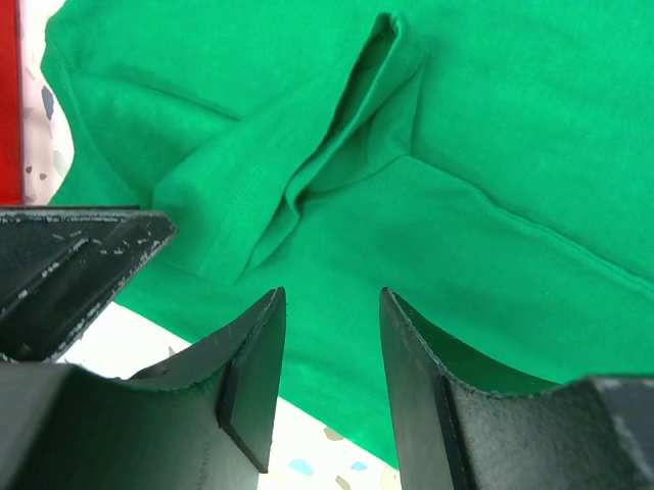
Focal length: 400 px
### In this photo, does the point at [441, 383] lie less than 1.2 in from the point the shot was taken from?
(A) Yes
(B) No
(B)

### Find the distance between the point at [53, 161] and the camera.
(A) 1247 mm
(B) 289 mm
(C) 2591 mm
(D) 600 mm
(B)

